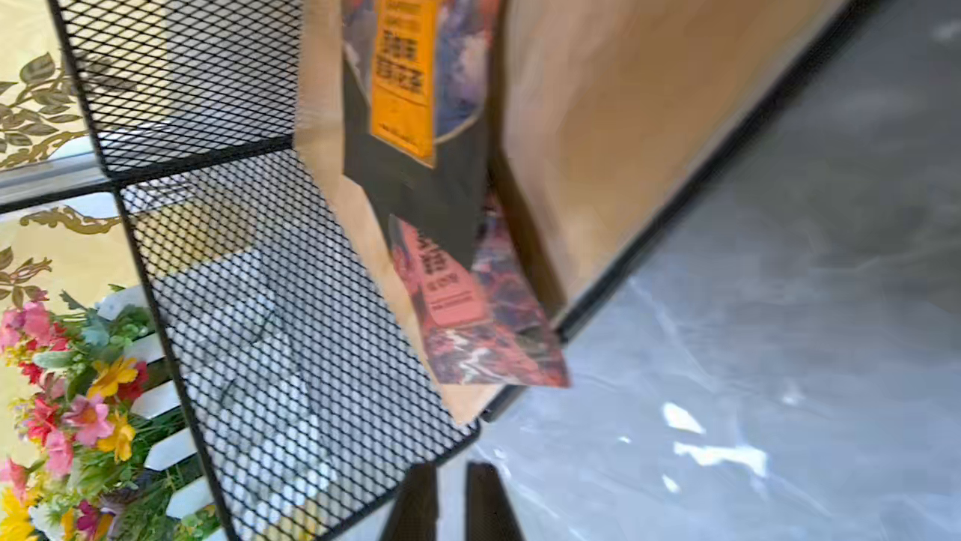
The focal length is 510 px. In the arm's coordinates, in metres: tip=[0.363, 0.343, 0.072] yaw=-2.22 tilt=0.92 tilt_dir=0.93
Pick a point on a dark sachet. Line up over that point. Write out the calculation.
Dark sachet: at (421, 46)
Going straight down, the gripper lands at: (646, 337)
Offset right in the image ≈ -0.067 m
Offset up in the image ≈ 0.061 m
Image right, in the arm's axes = (cos(yaw), sin(yaw)) = (cos(-2.22), sin(-2.22)) = (-0.605, -0.797)
Image up, in the arm's axes = (-sin(yaw), cos(yaw)) = (0.797, -0.605)
Move = offset right · image right + offset up · image up = -0.067 · (-0.605, -0.797) + 0.061 · (0.797, -0.605) = (0.089, 0.016) m
New position = tip + move = (0.363, 0.343) + (0.089, 0.016) = (0.452, 0.359) m
Length of the move = √(0.089² + 0.016²) = 0.090 m
Lined up before the move (within 0.02 m)? 0.090 ≥ 0.02, so no
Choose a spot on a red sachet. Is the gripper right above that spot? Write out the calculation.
Red sachet: at (483, 342)
Going straight down, the gripper lands at: (646, 337)
Offset right in the image ≈ -0.043 m
Offset up in the image ≈ -0.023 m
Image right, in the arm's axes = (cos(yaw), sin(yaw)) = (cos(-2.22), sin(-2.22)) = (-0.605, -0.797)
Image up, in the arm's axes = (-sin(yaw), cos(yaw)) = (0.797, -0.605)
Move = offset right · image right + offset up · image up = -0.043 · (-0.605, -0.797) + (-0.023) · (0.797, -0.605) = (0.008, 0.048) m
New position = tip + move = (0.363, 0.343) + (0.008, 0.048) = (0.371, 0.391) m
Length of the move = √(0.008² + 0.048²) = 0.049 m
Lined up (within 0.02 m)? 0.049 ≥ 0.02, so no
